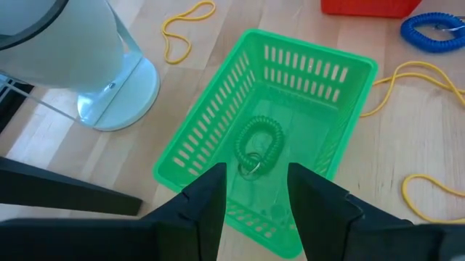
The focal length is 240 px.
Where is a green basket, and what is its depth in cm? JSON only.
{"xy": [291, 94], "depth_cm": 23.7}
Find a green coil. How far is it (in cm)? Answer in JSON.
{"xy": [259, 145], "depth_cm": 21.8}
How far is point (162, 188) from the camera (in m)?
0.224
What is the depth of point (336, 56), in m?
0.183
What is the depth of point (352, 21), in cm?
26.4
